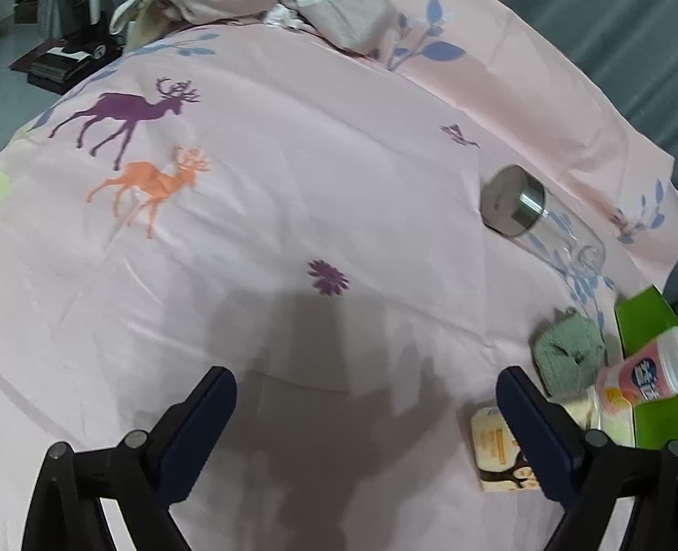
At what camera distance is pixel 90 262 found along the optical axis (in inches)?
5.13

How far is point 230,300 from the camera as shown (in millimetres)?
155

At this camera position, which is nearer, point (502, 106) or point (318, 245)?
point (318, 245)

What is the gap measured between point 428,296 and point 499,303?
2.81 inches

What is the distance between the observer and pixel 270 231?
184 millimetres

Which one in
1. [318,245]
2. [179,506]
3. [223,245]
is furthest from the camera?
[318,245]

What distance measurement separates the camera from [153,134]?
0.180 m

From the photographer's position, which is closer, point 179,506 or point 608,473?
point 608,473

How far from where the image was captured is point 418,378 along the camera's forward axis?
173mm

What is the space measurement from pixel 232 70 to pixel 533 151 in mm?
489

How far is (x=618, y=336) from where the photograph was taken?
0.983 feet

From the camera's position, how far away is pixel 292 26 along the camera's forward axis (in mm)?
331

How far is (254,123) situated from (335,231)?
109 millimetres

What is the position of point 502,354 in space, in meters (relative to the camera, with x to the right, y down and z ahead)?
(0.116, 0.057, 0.207)

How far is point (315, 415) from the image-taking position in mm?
143

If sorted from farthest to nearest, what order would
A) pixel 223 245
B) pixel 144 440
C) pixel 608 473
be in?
pixel 223 245, pixel 144 440, pixel 608 473

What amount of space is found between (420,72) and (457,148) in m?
0.202

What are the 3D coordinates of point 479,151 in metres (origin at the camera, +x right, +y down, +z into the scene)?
(0.167, -0.153, 0.350)

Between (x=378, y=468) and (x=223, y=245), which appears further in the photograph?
(x=223, y=245)

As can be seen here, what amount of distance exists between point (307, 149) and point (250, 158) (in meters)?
0.048

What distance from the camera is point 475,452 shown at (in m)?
0.155

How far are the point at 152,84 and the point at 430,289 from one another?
270mm

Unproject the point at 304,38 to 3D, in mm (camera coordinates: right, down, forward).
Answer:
(-52, -298, 333)
